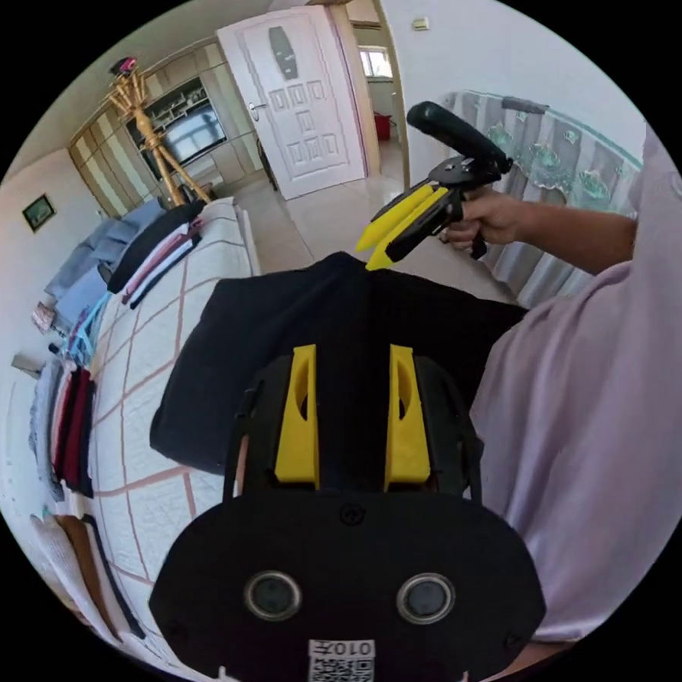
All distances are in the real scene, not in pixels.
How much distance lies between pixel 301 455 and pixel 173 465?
31.2cm

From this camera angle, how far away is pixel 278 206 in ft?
6.013

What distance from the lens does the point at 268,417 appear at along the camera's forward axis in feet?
0.256

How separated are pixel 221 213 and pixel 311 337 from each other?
0.727 meters

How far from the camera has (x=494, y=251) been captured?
0.745 meters

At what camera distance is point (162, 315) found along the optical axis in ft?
1.324

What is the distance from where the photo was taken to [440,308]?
0.291 metres

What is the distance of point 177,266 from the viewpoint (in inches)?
20.02

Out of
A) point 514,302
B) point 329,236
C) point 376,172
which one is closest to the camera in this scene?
point 514,302

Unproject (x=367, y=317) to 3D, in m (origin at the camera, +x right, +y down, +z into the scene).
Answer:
(0.038, -0.034, 0.303)

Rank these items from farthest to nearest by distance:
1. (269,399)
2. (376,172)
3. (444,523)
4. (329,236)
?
1. (376,172)
2. (329,236)
3. (269,399)
4. (444,523)

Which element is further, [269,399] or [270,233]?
[270,233]

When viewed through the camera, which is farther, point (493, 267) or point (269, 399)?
point (493, 267)

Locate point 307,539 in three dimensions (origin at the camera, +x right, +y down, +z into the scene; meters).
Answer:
(-0.008, 0.048, 0.039)

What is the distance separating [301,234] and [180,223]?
1.099m

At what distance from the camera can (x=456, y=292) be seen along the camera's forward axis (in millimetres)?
320

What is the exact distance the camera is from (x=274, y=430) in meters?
0.073

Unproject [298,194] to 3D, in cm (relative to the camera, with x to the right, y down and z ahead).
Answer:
(-42.8, -146.8, 185.5)

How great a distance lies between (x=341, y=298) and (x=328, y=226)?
1370 millimetres

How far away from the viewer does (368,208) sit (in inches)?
59.26

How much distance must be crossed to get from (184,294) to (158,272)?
219mm

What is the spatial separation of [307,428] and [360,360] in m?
0.198
